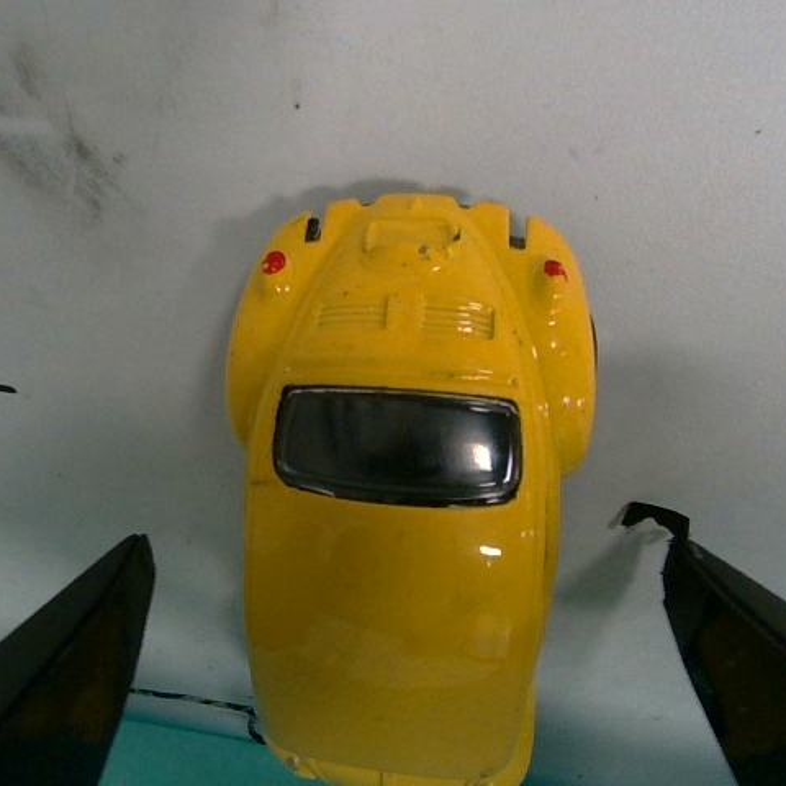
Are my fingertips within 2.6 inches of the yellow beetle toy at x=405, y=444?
yep
